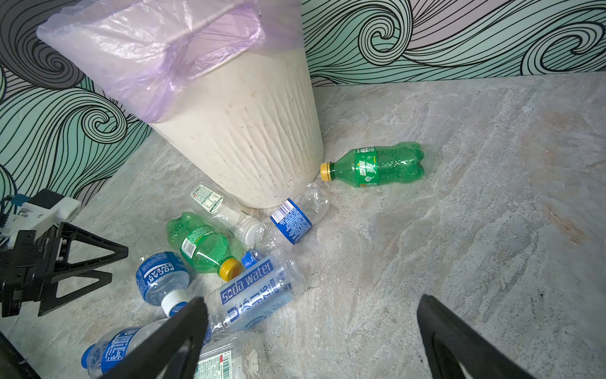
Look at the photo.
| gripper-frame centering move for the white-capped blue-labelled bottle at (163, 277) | 0.216 m left, 0.165 m down. |
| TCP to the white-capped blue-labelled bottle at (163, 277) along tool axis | 0.165 m. |
